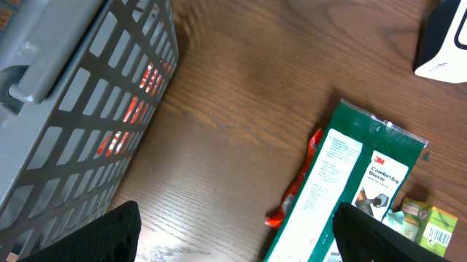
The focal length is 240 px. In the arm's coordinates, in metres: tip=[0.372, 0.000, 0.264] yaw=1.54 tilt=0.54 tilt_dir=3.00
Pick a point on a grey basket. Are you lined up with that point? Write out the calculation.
Grey basket: pixel (70, 179)
Going straight down, the gripper lands at: (221, 167)
Error right in the picture ≈ -0.116 m
Error up in the picture ≈ 0.002 m
Picture right, in the arm's axes = (cos(yaw), sin(yaw)) = (cos(1.54), sin(1.54)) = (0.031, 1.000)
Picture up, in the arm's axes = (-sin(yaw), cos(yaw)) = (-1.000, 0.031)
Move = error right * picture right + error up * picture up = -0.116 * (0.031, 1.000) + 0.002 * (-1.000, 0.031) = (-0.006, -0.116) m
New position = tip + move = (0.372, 0.000) + (-0.006, -0.116) = (0.366, -0.116) m
Length of the move = sqrt((-0.006)^2 + (-0.116)^2) = 0.116 m
Lined up (within 0.02 m)? 0.116 >= 0.02, so no
